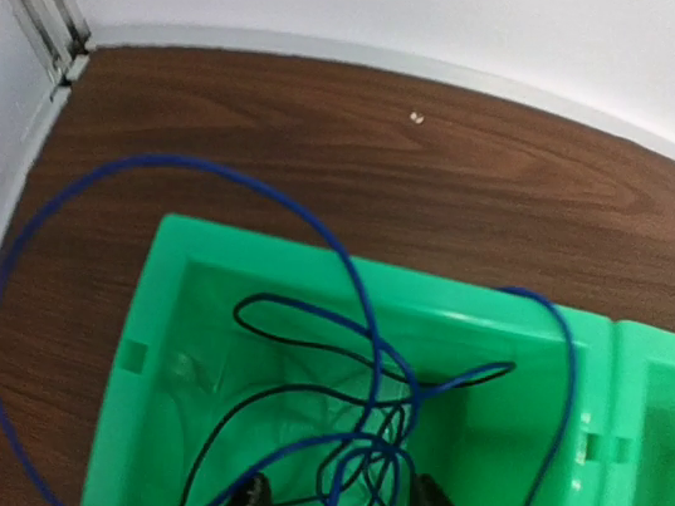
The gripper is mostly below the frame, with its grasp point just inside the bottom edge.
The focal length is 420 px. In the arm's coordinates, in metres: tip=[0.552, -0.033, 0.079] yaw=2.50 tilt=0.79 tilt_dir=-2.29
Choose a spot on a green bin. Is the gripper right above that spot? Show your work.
Green bin: pixel (191, 271)
Going straight down, the gripper lands at: (325, 470)
Error right in the picture ≈ -0.038 m
Error up in the picture ≈ 0.052 m
Picture right, in the arm's axes = (cos(yaw), sin(yaw)) = (cos(2.50), sin(2.50)) = (-0.801, 0.598)
Picture up, in the arm's axes = (-sin(yaw), cos(yaw)) = (-0.598, -0.801)
Move = error right × picture right + error up × picture up = -0.038 × (-0.801, 0.598) + 0.052 × (-0.598, -0.801) = (-0.001, -0.064) m
Goal = tip + move = (0.552, -0.033) + (-0.001, -0.064) = (0.551, -0.097) m
Distance to move = √((-0.001)² + (-0.064)²) = 0.064 m
Lined up (within 0.02 m)? 0.064 ≥ 0.02, so no
